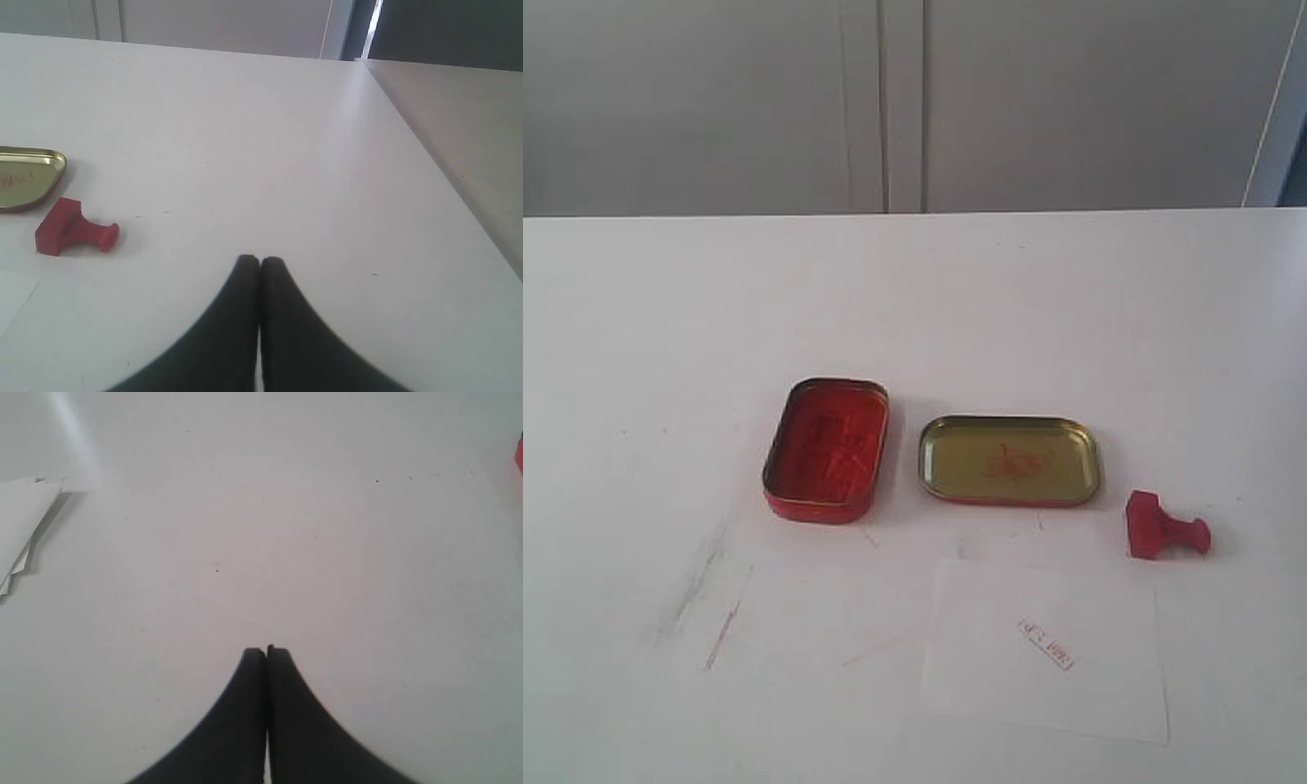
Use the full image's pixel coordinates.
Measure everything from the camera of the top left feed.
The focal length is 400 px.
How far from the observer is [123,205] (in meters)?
0.371

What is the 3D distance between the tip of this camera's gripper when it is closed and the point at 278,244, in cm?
23.0

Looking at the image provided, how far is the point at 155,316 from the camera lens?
284 mm

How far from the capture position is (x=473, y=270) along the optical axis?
343mm

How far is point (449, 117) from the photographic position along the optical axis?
1.902 feet

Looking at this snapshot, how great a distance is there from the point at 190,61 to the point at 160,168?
0.960ft

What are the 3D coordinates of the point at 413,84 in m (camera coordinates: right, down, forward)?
(0.249, -0.152, 0.662)

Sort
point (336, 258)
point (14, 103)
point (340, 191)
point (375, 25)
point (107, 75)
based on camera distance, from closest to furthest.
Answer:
point (336, 258), point (340, 191), point (14, 103), point (107, 75), point (375, 25)

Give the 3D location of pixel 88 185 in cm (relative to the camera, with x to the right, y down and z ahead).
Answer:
(-16.5, 0.7, 39.0)

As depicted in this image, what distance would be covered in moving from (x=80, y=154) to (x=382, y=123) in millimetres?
370

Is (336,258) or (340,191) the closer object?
(336,258)

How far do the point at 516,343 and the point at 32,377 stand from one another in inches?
12.73

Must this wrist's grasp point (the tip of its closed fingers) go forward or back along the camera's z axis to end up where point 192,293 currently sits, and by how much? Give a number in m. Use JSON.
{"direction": "forward", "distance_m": 0.181}

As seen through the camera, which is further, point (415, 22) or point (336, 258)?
point (415, 22)

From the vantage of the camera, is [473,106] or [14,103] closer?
[14,103]

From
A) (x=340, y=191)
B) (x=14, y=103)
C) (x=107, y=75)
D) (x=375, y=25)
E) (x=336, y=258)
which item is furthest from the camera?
(x=375, y=25)

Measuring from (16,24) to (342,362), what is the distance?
36.32 inches

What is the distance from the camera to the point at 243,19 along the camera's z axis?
31.09 inches

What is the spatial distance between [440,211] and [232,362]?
1.255 feet

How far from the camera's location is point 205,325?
77 mm

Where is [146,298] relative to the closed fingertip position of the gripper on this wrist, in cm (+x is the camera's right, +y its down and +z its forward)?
(-8.5, 5.5, 17.5)

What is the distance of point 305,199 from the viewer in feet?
1.304

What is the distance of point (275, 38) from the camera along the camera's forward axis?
2.673 ft

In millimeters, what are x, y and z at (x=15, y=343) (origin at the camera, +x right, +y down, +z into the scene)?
(-158, 107, 261)

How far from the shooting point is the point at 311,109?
55.0cm

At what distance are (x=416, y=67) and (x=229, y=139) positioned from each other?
0.431 metres

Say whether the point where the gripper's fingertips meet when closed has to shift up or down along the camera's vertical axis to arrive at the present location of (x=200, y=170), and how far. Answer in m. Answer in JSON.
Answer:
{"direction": "up", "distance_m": 0.041}
